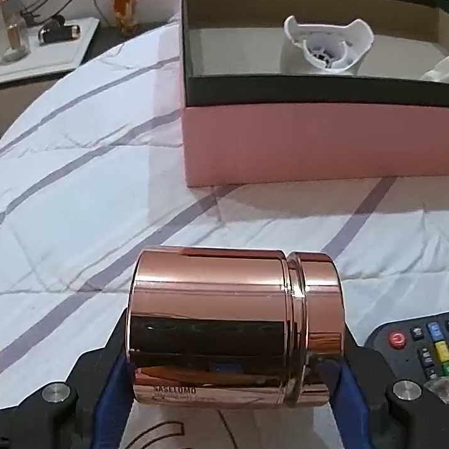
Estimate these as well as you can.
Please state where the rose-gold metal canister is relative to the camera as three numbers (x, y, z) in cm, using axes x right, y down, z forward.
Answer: (-0.1, 2.7, 9.0)
